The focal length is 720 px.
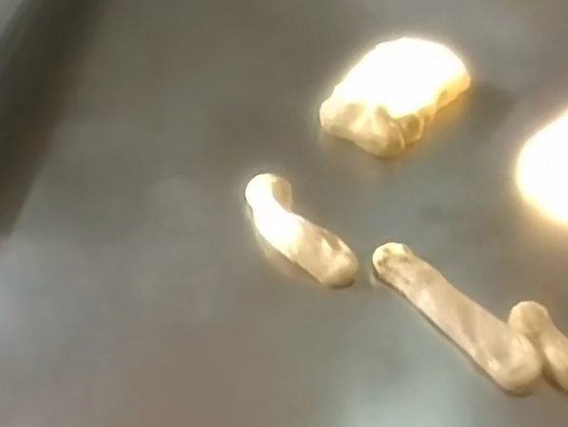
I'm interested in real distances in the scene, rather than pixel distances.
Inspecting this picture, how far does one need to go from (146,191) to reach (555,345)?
0.392 meters

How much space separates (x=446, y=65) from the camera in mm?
799

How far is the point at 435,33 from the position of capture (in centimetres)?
92.5

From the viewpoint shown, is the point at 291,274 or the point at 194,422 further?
the point at 291,274

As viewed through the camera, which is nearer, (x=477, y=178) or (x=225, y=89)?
(x=477, y=178)

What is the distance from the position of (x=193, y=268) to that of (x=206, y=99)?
0.788ft

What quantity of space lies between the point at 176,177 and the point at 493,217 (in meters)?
0.320

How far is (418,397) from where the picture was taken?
583 mm

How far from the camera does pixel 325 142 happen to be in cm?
76.8

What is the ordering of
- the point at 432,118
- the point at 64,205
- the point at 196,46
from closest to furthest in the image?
1. the point at 64,205
2. the point at 432,118
3. the point at 196,46

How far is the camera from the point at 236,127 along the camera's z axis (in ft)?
2.539

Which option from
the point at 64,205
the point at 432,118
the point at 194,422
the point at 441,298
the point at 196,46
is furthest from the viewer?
the point at 196,46

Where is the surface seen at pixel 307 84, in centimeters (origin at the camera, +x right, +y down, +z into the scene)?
(2.7, -14.8, 82.2)

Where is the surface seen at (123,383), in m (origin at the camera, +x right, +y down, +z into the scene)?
(-0.118, 0.125, 0.565)

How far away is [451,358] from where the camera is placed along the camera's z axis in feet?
1.957

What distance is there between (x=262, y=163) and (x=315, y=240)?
0.429 ft

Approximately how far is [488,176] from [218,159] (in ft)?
0.921

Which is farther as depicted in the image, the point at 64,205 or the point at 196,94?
the point at 196,94

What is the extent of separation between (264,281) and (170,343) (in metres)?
0.096

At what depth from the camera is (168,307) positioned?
24.21 inches

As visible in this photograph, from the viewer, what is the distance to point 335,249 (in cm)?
64.2

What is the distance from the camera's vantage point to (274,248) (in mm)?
656

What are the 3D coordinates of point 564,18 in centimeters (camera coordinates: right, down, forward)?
(39.7, -27.5, 97.3)
